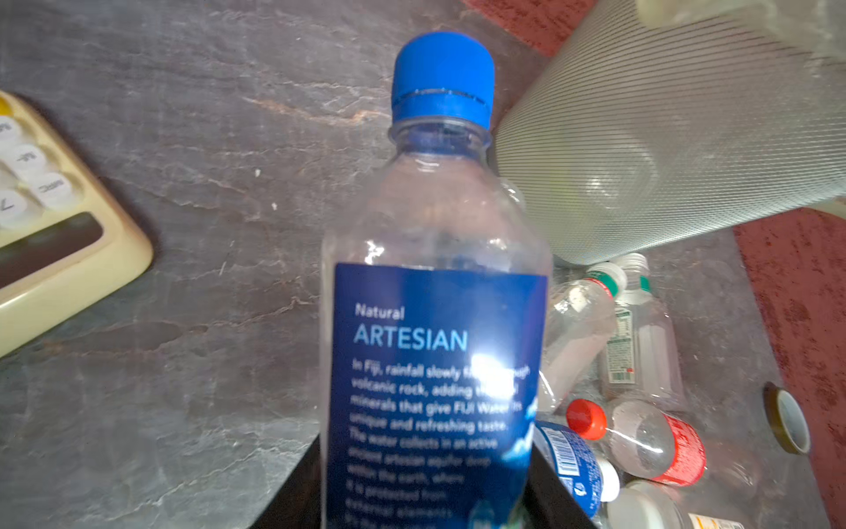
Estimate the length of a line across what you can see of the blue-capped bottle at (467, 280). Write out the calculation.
Actual size ~ 5.0 cm
Opposite edges: (322, 280), (548, 280)
Size in pixels = 548 - 322 = 226 px
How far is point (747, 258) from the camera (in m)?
0.630
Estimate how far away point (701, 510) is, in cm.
26.8
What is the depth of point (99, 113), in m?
0.203
